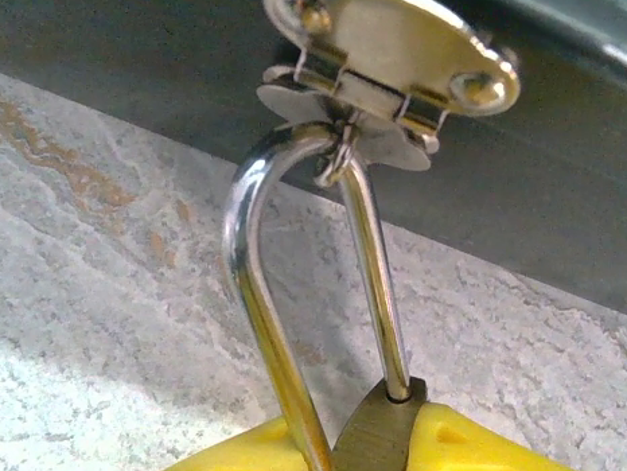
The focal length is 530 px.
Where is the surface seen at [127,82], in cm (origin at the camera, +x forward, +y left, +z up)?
(9.5, 3.3, 2.7)

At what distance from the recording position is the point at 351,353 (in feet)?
0.387

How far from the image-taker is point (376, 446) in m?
0.088

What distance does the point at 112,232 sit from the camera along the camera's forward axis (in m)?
0.116

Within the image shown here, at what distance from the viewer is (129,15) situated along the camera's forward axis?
0.071 metres

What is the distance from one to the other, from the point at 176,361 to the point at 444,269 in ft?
0.208

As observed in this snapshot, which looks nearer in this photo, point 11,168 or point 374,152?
point 374,152

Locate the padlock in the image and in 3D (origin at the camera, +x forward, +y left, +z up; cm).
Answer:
(378,432), at (9.1, -1.1, -3.4)

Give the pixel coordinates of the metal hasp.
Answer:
(386,50)

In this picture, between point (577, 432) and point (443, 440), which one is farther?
point (577, 432)

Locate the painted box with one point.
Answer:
(615, 179)

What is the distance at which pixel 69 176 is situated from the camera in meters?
0.116

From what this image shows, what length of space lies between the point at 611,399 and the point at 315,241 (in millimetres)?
83

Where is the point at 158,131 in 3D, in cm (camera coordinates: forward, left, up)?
(11.6, 3.3, 2.2)

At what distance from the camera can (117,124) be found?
0.118 metres

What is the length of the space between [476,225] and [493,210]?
0.44 inches

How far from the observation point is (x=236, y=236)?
0.198 feet

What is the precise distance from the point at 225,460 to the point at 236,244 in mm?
33

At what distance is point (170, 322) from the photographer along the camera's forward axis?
4.51 inches
